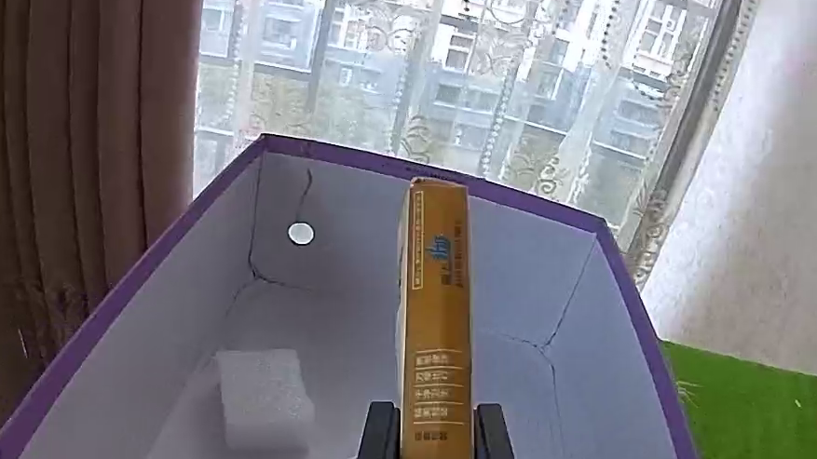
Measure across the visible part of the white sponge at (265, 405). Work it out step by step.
True size ≈ 5.7 cm
Edge pixels: (263, 350), (267, 452)
Size in pixels = √((267 - 263)² + (452 - 350)²) = 102 px
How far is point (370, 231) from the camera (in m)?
0.40
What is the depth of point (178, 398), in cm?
30.4
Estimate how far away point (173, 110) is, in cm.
58.9
